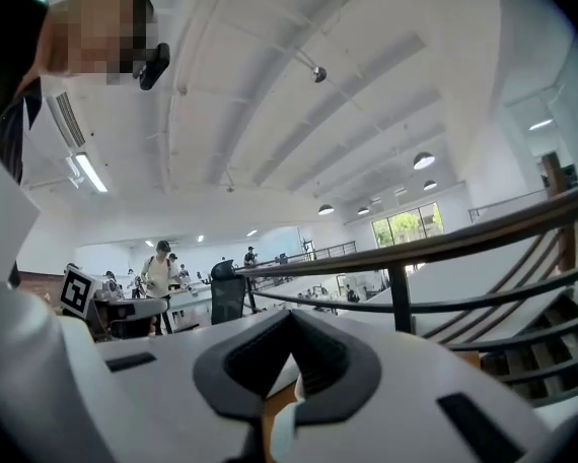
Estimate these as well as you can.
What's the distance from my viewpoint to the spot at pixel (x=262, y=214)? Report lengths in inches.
203.0
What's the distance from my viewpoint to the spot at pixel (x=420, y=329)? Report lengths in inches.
54.5
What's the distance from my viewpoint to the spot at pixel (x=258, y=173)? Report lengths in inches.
186.6
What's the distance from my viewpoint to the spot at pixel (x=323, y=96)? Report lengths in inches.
92.6
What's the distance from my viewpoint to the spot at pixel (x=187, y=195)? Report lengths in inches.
150.8
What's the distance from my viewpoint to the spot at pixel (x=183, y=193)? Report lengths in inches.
148.1
